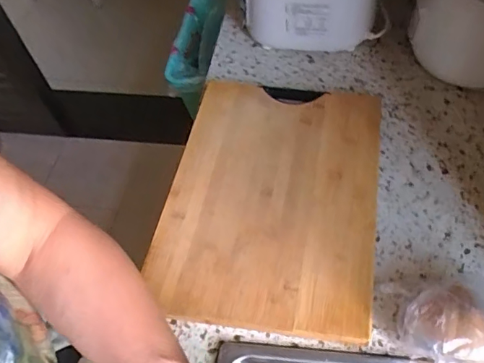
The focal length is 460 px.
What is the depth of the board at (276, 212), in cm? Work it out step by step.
Opposite edges: (260, 86), (260, 332)
True size ≈ 35.2 cm
Size in pixels = 332 - 86 = 246 px
Distance = focal length × true size / size in pixels = 460 × 35.2 / 246 = 65.8 cm
